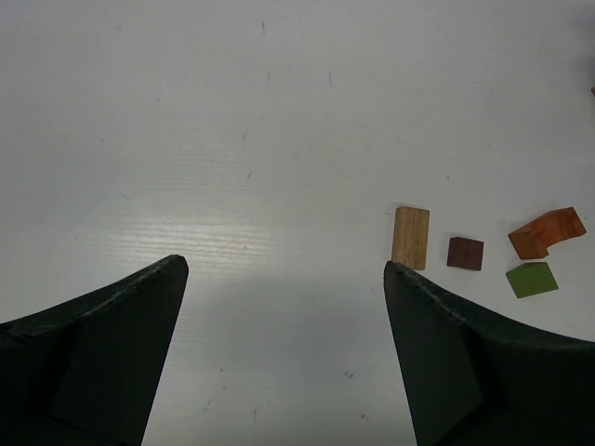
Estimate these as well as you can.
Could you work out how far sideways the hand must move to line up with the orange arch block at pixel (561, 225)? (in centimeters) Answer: right: 27.3 cm
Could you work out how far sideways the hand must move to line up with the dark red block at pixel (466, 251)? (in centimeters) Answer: right: 17.1 cm
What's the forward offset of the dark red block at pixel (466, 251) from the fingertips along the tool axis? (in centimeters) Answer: 12.8 cm
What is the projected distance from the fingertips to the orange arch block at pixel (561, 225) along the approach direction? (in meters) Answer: 0.155 m
